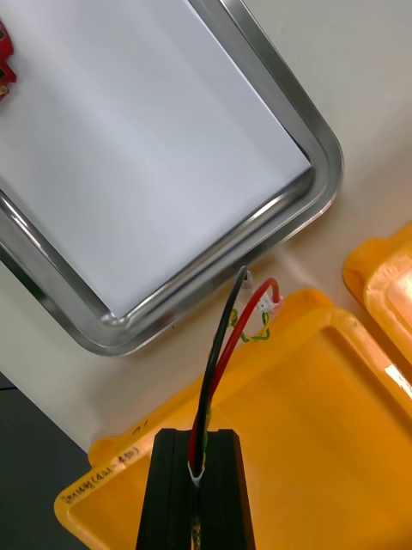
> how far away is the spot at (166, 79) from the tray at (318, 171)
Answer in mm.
~133mm
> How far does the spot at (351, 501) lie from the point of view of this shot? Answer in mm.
~346mm
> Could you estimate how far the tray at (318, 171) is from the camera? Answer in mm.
~250mm
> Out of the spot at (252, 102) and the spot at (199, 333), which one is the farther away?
the spot at (199, 333)
